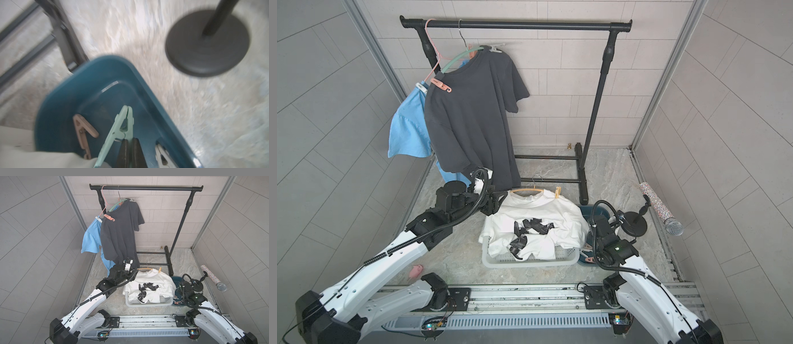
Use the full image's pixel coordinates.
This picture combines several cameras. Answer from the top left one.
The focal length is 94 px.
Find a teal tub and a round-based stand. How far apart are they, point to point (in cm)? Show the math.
Teal tub: pixel (101, 62), depth ≈ 13.2 cm
Round-based stand: pixel (207, 43), depth ≈ 14.4 cm
Difference in the image plane ≈ 16.2 cm
Depth difference = 14.4 − 13.2 = 1.2 cm
Distance = √(difference in the image plane² + depth difference²) = √(16.2² + 1.2²) = 16.2 cm
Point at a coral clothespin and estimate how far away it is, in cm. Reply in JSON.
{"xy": [83, 127], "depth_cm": 17.1}
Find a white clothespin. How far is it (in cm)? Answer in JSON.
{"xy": [161, 154], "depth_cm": 13.2}
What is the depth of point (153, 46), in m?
0.184
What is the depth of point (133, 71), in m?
0.110
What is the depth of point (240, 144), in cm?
12.4
